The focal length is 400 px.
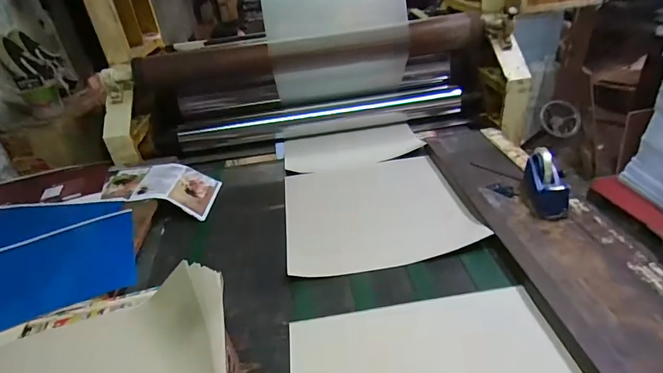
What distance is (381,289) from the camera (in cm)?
80.7

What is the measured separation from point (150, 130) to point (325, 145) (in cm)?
60.2

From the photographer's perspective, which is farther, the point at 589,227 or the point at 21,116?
the point at 21,116

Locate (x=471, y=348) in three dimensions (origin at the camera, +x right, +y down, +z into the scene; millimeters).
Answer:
(236, 273, 671)

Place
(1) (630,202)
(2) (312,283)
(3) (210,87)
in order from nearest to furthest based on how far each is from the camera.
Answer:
(2) (312,283)
(3) (210,87)
(1) (630,202)

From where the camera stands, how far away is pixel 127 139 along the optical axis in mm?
1224

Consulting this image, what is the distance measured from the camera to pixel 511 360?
24.46 inches

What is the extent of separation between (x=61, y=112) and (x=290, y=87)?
0.794m

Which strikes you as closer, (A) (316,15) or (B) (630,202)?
(A) (316,15)

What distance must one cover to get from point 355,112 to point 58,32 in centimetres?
133.4

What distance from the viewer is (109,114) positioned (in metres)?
1.219

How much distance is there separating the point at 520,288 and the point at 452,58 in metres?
0.996

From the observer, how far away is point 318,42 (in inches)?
50.93

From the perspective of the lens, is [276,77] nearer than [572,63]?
Yes

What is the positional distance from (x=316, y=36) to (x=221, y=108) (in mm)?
421

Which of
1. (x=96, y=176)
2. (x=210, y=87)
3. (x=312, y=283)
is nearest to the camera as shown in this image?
(x=312, y=283)

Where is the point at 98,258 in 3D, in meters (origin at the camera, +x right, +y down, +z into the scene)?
(-0.580, 0.179, 0.994)

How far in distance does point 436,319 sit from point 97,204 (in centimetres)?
88.9

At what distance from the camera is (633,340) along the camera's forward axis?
646 mm

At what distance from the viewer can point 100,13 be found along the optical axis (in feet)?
4.055

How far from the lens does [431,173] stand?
3.690 ft

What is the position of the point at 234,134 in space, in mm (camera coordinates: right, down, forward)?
(-354, -191, 1458)

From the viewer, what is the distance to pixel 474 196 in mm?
964
